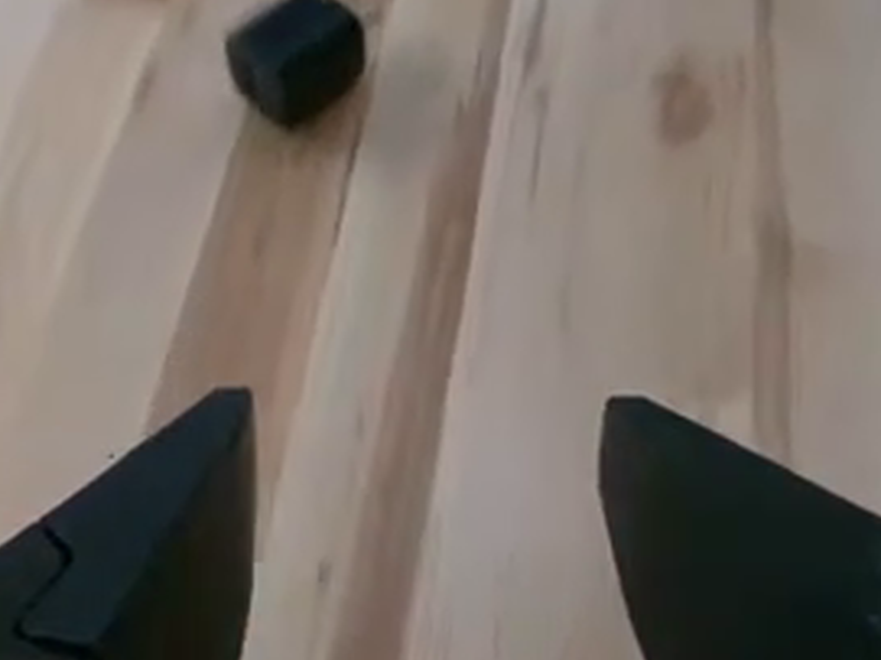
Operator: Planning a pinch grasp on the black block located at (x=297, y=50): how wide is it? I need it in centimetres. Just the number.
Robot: 4.8
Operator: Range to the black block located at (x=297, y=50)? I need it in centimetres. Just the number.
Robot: 35.2
